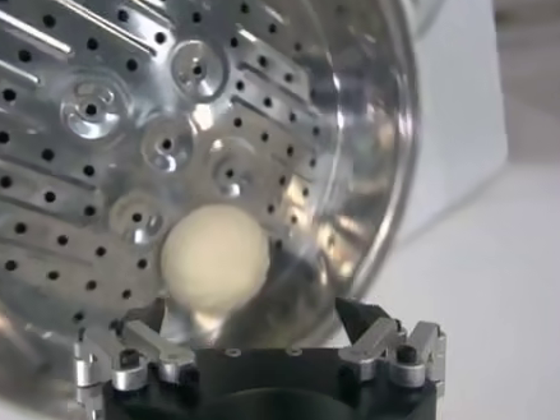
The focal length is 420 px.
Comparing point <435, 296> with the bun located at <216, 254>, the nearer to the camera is the bun located at <216, 254>.
